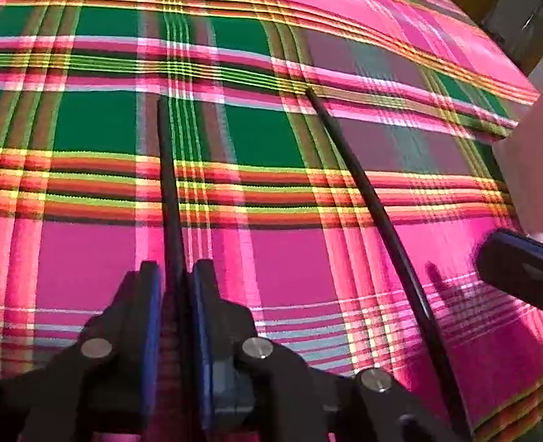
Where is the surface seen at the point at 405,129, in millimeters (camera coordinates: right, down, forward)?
(86, -53, 228)

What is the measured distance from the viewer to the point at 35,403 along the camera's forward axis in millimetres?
57

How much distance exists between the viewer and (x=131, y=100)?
0.512 feet

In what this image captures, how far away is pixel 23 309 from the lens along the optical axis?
0.327ft

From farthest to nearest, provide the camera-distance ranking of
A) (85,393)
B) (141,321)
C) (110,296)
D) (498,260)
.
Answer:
(498,260), (110,296), (141,321), (85,393)

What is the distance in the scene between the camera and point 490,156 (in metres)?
0.270

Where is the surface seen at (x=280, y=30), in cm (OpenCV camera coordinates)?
(1.1, -11.9, 22.6)

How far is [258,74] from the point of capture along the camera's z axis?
19.8cm

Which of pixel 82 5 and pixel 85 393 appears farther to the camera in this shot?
pixel 82 5

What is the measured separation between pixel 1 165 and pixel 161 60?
97 mm

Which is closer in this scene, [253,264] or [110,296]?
[110,296]

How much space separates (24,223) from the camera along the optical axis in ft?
0.367

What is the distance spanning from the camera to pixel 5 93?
13.1cm

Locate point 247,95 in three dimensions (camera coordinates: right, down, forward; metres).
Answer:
(-0.011, -0.062, 0.187)

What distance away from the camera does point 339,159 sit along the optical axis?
0.190 metres

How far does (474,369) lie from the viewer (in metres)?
0.160

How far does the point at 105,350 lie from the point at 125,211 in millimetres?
66

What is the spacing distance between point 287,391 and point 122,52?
0.170m

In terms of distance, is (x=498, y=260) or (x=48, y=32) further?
(x=48, y=32)

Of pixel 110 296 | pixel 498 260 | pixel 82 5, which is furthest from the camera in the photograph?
pixel 82 5

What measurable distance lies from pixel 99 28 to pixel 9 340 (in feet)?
0.529

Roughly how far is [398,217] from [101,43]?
172 mm

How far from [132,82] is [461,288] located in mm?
191
